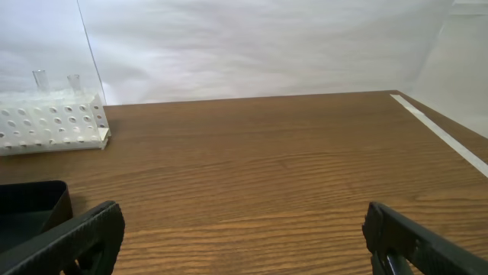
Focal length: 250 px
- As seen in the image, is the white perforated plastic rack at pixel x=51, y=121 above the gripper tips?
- yes
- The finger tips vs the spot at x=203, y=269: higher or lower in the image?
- higher
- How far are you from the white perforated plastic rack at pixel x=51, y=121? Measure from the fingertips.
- ~437 millimetres
